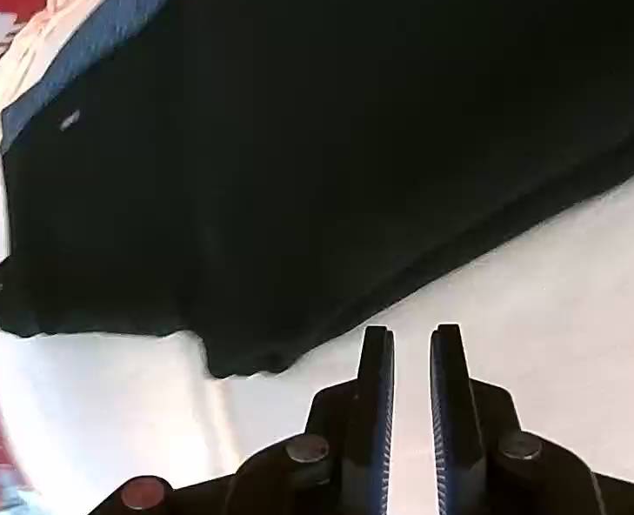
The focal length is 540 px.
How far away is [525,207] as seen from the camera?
14.4 centimetres

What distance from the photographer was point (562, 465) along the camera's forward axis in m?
0.068

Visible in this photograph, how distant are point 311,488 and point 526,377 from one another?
10.0 cm

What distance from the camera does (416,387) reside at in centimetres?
17.9

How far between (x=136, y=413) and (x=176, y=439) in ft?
0.133

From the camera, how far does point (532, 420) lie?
0.153m

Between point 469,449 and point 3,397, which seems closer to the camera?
point 469,449

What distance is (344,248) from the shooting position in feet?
0.620

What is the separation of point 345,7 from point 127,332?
0.224 m

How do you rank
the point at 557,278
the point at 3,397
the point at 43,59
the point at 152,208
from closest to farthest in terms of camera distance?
1. the point at 557,278
2. the point at 152,208
3. the point at 43,59
4. the point at 3,397

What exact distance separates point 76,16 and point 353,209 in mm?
334

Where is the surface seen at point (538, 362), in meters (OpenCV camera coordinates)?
(0.065, 0.033, 0.149)

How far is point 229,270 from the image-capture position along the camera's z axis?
9.18 inches

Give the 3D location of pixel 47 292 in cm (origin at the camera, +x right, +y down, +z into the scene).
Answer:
(-20.1, 3.0, 36.2)

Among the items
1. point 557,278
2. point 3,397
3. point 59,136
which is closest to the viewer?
point 557,278

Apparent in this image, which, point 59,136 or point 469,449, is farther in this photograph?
point 59,136

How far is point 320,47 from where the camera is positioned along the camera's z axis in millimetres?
189

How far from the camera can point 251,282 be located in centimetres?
22.3

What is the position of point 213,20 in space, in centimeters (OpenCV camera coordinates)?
(-5.0, -10.6, 22.5)

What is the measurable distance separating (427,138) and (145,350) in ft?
0.788

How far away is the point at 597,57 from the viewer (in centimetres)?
12.3

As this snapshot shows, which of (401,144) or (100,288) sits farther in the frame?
(100,288)

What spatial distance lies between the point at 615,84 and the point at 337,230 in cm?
10.5
